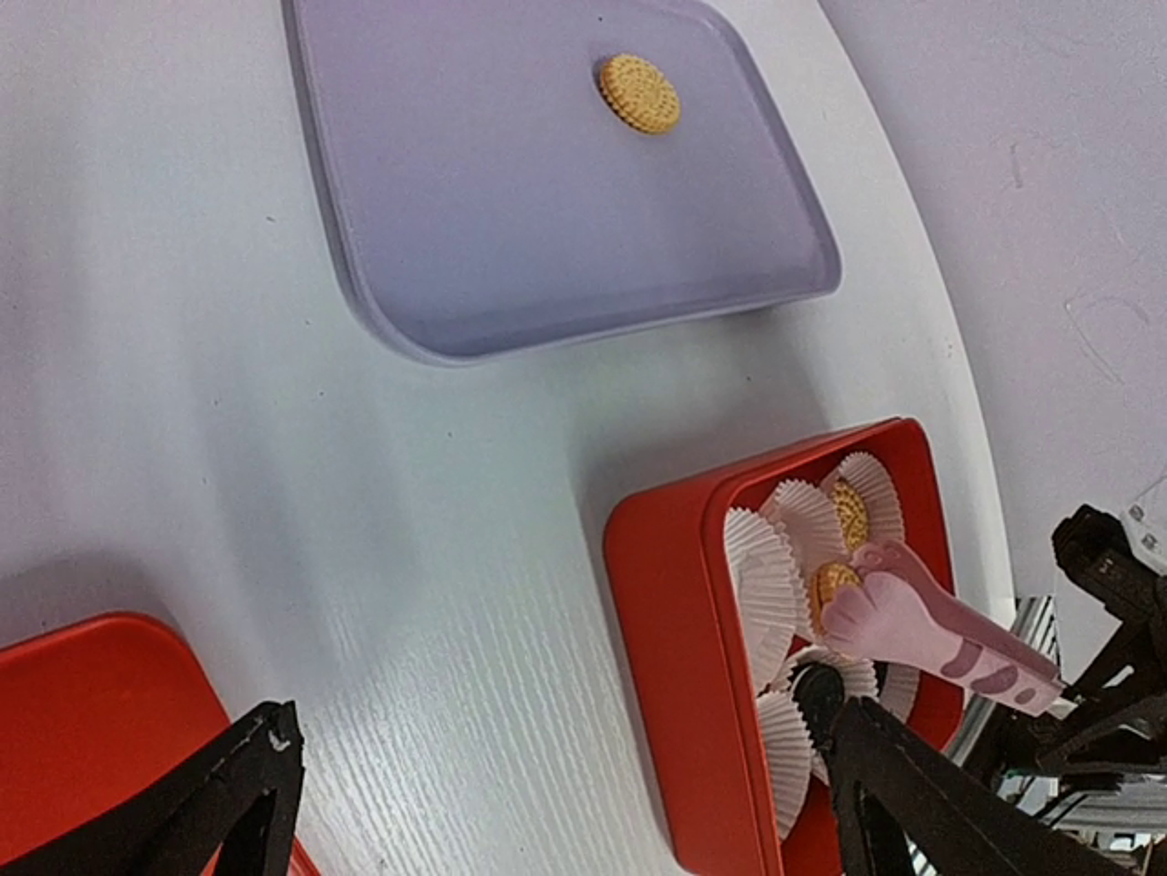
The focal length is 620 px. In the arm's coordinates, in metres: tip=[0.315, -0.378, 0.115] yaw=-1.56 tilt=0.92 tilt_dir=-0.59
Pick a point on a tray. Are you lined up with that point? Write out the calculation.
Tray: at (458, 256)
Going straight down, the gripper lands at: (363, 672)
Offset right in the picture ≈ 0.022 m
Offset up in the picture ≈ 0.145 m
Picture right, in the arm's axes = (cos(yaw), sin(yaw)) = (cos(-1.56), sin(-1.56)) = (0.011, -1.000)
Picture up, in the arm's axes = (-sin(yaw), cos(yaw)) = (1.000, 0.011)
Move = offset right * picture right + offset up * picture up = 0.022 * (0.011, -1.000) + 0.145 * (1.000, 0.011) = (0.145, -0.020) m
Target = tip + move = (0.315, -0.378) + (0.145, -0.020) = (0.460, -0.398) m
Distance to move = sqrt(0.145^2 + (-0.020)^2) = 0.146 m
Lined up (within 0.02 m)? 0.146 >= 0.02, so no
